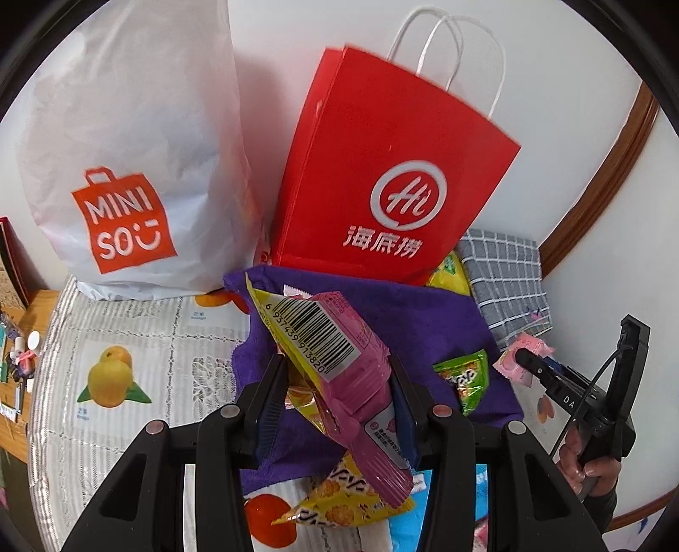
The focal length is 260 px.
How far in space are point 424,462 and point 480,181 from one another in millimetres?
283

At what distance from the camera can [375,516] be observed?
4.80 inches

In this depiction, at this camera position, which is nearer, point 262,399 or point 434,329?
point 262,399

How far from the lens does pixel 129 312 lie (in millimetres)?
219

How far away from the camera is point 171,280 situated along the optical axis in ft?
0.709

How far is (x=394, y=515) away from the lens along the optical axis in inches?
4.81

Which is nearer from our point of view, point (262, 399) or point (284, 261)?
point (262, 399)

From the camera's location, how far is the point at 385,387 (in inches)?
3.86

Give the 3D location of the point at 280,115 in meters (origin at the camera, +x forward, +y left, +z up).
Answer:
(0.241, 0.061, 0.203)

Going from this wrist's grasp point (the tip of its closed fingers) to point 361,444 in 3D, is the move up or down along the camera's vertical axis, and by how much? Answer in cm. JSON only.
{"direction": "down", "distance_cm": 2.4}

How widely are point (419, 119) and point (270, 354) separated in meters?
0.245

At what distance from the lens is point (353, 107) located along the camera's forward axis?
164 mm

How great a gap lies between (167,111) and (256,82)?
155 millimetres

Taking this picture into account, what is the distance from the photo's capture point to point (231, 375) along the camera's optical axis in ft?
0.734

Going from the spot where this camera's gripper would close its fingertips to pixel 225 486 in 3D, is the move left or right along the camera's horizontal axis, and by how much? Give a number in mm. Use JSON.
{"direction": "left", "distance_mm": 25}

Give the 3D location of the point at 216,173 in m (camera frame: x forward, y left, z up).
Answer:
(0.160, 0.085, 0.087)

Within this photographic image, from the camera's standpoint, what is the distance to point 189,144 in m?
0.130

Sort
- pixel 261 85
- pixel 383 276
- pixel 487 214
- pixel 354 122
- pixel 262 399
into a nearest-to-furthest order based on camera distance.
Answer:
pixel 262 399 < pixel 354 122 < pixel 261 85 < pixel 383 276 < pixel 487 214

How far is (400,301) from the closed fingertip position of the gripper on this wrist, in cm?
23.3

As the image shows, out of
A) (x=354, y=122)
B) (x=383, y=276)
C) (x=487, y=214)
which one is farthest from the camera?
(x=487, y=214)

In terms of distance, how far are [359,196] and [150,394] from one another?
0.887 ft

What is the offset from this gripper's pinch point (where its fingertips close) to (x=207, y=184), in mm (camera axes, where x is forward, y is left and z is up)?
(30, 91, 114)

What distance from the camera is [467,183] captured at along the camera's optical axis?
0.780 feet

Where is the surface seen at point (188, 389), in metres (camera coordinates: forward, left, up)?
(0.199, 0.132, -0.086)

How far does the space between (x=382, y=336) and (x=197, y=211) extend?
0.805 feet

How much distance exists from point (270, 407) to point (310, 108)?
236mm

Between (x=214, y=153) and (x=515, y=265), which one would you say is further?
(x=515, y=265)
